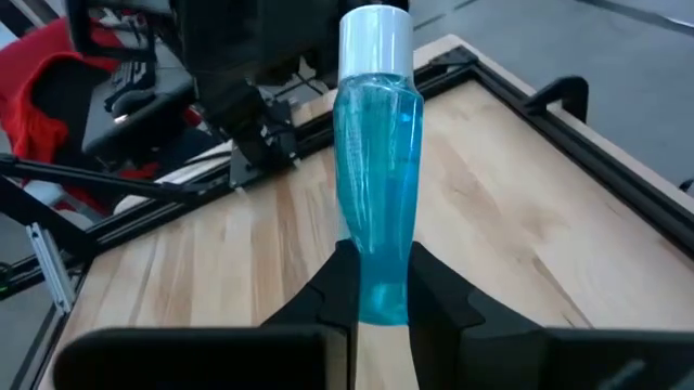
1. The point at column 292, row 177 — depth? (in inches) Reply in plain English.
The depth is 22 inches.
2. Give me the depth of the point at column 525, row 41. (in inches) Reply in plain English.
That's 85 inches.
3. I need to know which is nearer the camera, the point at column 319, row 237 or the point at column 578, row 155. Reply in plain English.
Closer: the point at column 578, row 155
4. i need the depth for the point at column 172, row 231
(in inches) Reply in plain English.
Its depth is about 23 inches.
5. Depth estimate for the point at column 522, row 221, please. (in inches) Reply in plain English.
Roughly 14 inches from the viewpoint.
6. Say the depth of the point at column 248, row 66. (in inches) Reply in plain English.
The camera is 6 inches from the point at column 248, row 66.
